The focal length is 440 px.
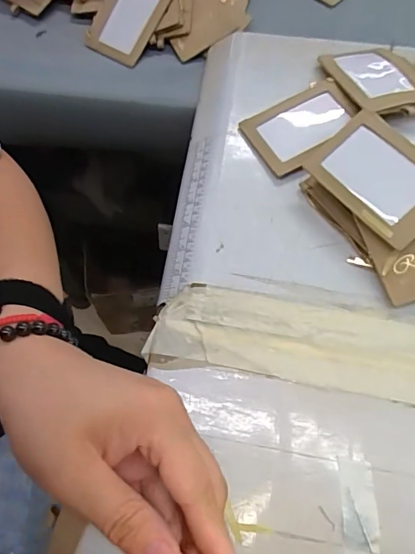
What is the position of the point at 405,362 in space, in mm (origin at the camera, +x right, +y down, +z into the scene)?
(157, 69, 361)

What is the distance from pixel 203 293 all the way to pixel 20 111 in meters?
0.358

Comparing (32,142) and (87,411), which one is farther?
(32,142)

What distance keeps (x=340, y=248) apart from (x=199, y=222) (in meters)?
0.128

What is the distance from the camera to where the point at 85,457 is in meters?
0.178

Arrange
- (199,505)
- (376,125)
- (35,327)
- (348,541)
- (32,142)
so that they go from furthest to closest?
(32,142)
(376,125)
(348,541)
(35,327)
(199,505)

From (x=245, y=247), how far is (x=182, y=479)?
0.250 metres

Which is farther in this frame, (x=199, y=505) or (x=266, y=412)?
(x=266, y=412)

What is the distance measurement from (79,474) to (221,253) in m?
0.251

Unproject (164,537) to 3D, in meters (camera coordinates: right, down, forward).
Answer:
(-0.017, 0.107, 0.176)

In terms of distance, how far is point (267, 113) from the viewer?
0.442 meters

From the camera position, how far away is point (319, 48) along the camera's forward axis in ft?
1.643

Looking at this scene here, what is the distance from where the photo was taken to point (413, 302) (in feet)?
1.242

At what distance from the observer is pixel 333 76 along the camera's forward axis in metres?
0.458

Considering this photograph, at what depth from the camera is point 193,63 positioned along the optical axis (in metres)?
0.536

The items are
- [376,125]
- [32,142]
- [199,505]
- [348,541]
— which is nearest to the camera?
[199,505]

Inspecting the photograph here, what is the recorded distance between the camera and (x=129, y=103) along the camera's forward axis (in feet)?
1.695

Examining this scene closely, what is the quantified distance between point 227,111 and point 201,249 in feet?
0.525

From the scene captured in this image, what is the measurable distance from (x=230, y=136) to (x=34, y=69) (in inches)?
10.39

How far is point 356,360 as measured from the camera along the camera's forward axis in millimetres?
359

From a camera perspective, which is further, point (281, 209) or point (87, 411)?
point (281, 209)

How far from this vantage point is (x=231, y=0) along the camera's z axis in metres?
0.569

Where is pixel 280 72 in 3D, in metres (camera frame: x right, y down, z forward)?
(0.075, -0.212, 0.478)
